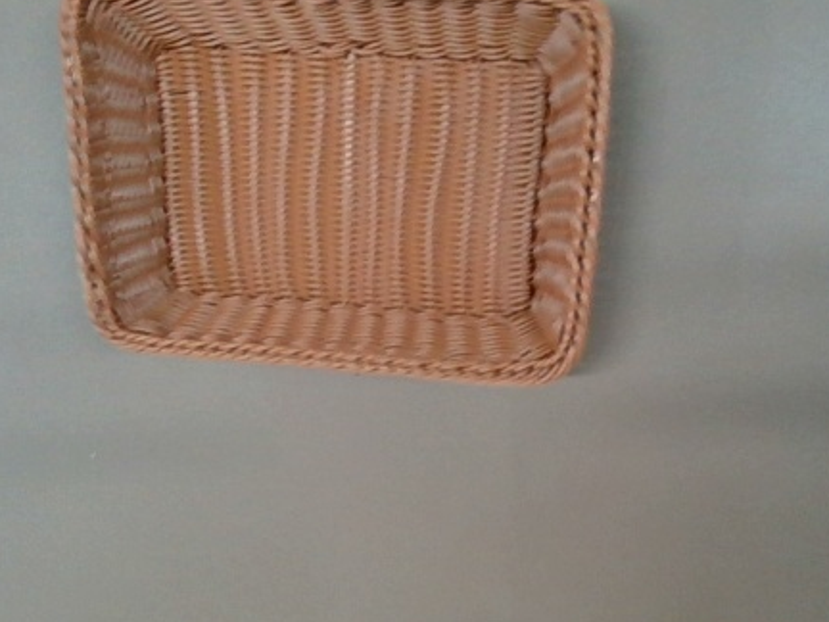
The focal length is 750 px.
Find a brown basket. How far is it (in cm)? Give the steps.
Location: (338, 167)
Opposite edges: (72, 159), (599, 184)
Apparent size = √((599 - 72)² + (184 - 159)²) = 528 px
True size ≈ 34.3 cm
Distance = focal length · true size / apparent size = 750 · 34.3 / 528 = 48.7 cm
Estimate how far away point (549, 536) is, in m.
0.593
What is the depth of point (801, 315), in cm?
52.8
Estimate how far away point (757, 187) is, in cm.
50.7
